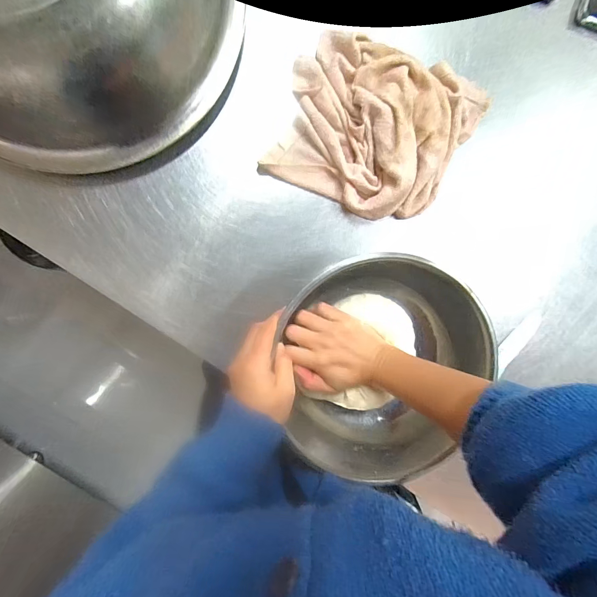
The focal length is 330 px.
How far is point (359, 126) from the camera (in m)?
0.381
